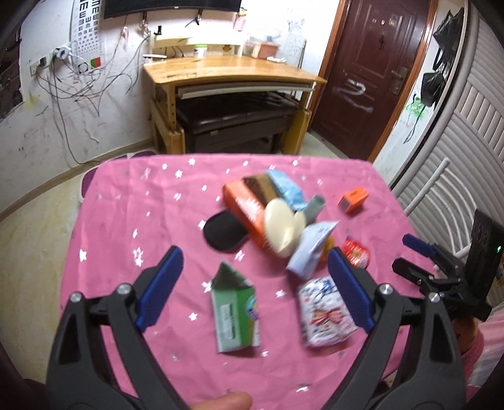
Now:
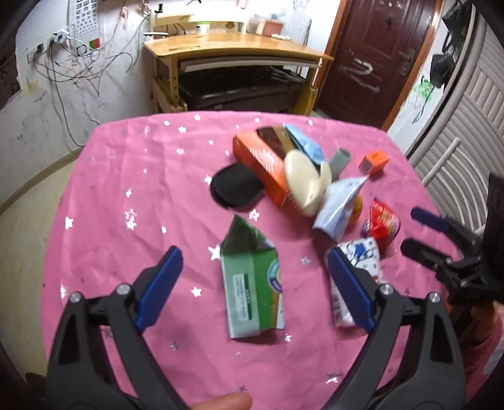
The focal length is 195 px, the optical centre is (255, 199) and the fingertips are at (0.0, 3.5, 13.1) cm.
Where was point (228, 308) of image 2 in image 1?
[217, 330]
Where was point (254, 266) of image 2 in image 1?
[237, 299]
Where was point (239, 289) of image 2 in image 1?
[226, 315]
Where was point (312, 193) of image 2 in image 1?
[287, 239]
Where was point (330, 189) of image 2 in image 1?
[305, 232]
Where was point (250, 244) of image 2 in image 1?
[233, 283]
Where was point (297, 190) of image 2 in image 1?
[273, 238]
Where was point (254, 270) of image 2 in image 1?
[237, 302]
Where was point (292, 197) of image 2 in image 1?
[269, 243]
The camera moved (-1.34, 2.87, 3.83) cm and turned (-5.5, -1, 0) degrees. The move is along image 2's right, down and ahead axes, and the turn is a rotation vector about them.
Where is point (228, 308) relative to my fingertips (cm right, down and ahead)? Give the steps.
Match in image 1: (217, 330)
Lens distortion: too large to triangulate
Depth by eye ≈ 12.2 cm
Right of the camera ≈ -1.9 cm
Down from the camera ≈ 7.8 cm
From the fingertips = (right, down, depth) - fingertips = (-1.9, 7.8, 12.2) - (0.0, 3.5, 13.1) = (-1.9, 4.3, -0.9) cm
Is that point where the fingertips would close? no
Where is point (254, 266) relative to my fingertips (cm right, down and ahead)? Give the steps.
Match in image 1: (237, 299)
Lens distortion: too large to triangulate
Depth by eye ≈ 12.9 cm
Right of the camera ≈ 0.0 cm
Down from the camera ≈ 4.6 cm
From the fingertips = (right, down, depth) - fingertips = (0.0, 4.6, 12.9) - (0.0, 3.5, 13.1) = (0.0, 1.1, -0.2) cm
Is that point where the fingertips would close? maybe
